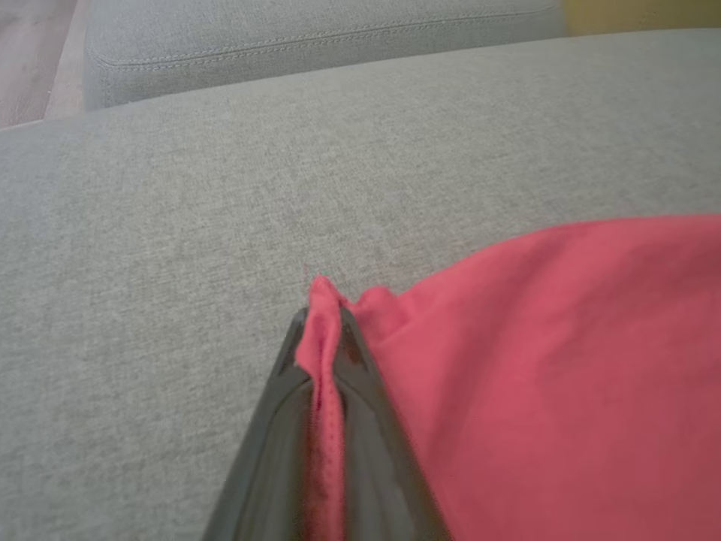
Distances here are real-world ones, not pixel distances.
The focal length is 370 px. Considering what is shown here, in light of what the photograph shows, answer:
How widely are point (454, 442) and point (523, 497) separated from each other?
0.018 meters

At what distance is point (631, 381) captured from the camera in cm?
10.1

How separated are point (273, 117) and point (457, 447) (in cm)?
16.9

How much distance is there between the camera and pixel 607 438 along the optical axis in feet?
0.301

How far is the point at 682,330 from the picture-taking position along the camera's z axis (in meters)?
0.111

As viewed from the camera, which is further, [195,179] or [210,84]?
[210,84]

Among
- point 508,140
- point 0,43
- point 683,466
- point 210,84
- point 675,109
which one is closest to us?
point 683,466

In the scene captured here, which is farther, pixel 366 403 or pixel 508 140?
pixel 508 140

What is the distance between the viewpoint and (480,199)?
0.143m

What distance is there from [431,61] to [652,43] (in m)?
0.164

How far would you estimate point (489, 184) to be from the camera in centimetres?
14.9

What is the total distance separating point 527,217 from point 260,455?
0.395 feet

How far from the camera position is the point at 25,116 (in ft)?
2.672

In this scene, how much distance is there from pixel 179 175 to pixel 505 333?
0.138 metres

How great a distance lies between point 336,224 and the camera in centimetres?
13.3

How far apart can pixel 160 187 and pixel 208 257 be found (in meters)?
0.049

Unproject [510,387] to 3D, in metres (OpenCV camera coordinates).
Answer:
(0.039, 0.031, 0.098)

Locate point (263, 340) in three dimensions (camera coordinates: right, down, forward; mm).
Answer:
(-28, 20, 103)

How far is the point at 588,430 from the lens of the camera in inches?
3.65

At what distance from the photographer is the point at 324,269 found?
0.119m

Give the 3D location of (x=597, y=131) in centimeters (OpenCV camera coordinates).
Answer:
(10.7, -6.3, 17.7)

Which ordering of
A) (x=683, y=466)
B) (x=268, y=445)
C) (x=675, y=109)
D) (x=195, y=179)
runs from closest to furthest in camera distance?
(x=268, y=445)
(x=683, y=466)
(x=195, y=179)
(x=675, y=109)

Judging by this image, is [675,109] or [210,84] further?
[210,84]
